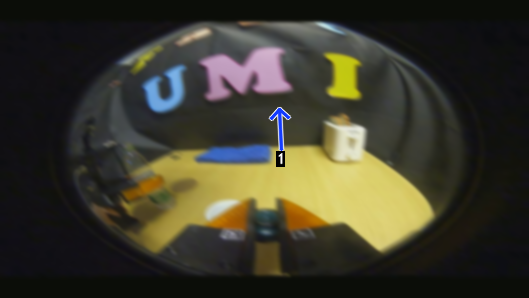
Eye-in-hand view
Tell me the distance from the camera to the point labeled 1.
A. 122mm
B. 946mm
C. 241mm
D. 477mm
D. 477mm
